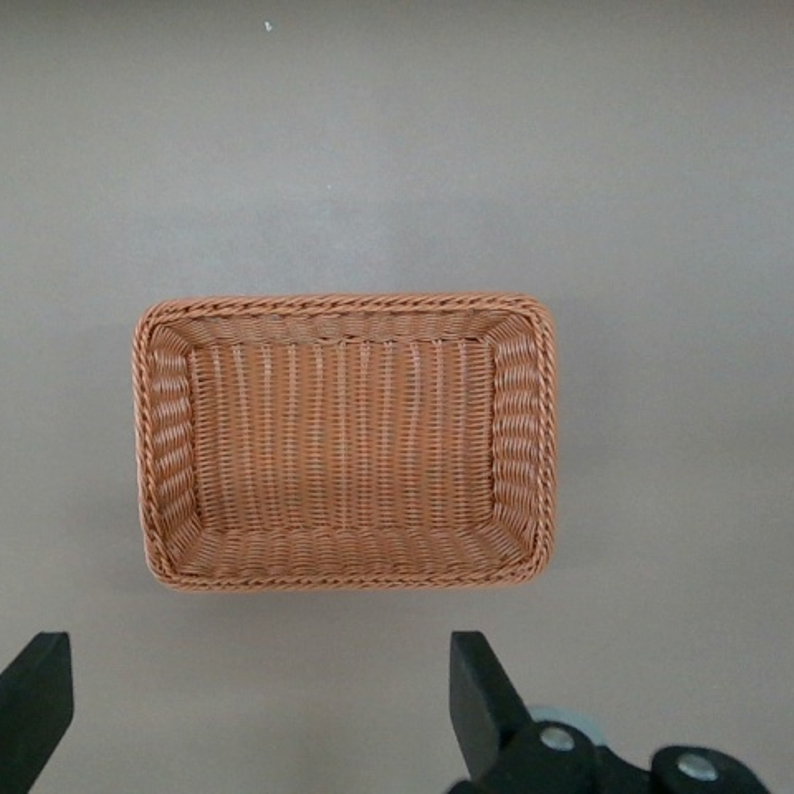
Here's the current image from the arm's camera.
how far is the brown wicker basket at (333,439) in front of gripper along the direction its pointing 42 centimetres
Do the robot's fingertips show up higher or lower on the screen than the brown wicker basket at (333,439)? lower
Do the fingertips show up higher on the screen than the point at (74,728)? yes
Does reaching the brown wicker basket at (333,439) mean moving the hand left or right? right
